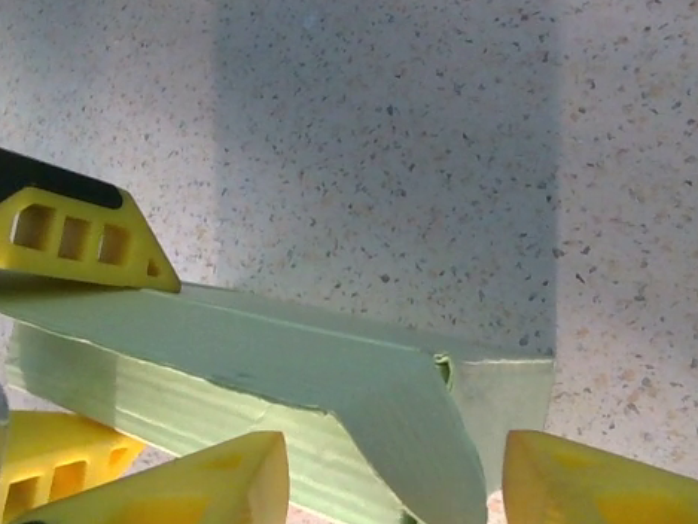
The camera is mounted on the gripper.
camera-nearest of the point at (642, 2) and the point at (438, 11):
point at (642, 2)
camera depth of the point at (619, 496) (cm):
6.9
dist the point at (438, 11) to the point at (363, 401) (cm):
20.6
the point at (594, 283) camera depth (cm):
20.0
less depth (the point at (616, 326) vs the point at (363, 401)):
point at (363, 401)
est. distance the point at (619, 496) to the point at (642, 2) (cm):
20.0
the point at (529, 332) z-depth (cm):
21.0
